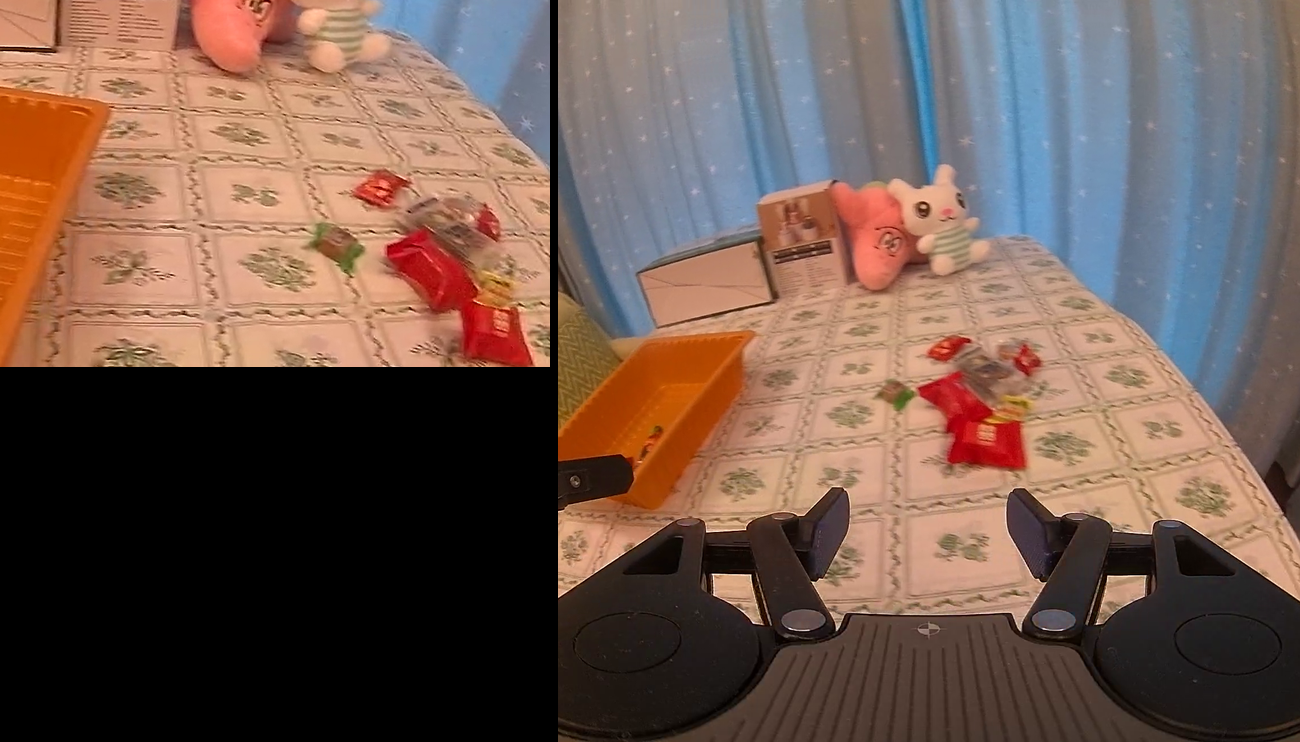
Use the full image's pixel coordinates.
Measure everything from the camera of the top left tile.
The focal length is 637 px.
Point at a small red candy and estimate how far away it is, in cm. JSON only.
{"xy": [379, 187], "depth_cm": 53.2}
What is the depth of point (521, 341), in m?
0.407
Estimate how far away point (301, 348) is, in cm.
38.6
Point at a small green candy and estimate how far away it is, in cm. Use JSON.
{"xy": [335, 245], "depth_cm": 45.6}
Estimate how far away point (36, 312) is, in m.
0.370
